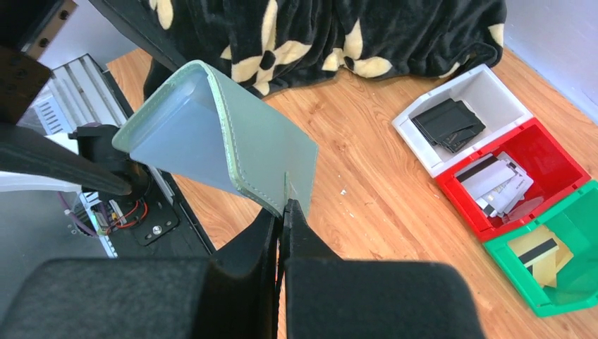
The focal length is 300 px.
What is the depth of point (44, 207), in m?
0.495
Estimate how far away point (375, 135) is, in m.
0.553
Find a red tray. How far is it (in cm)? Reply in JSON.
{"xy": [528, 143], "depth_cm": 50.1}
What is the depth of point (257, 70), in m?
0.503
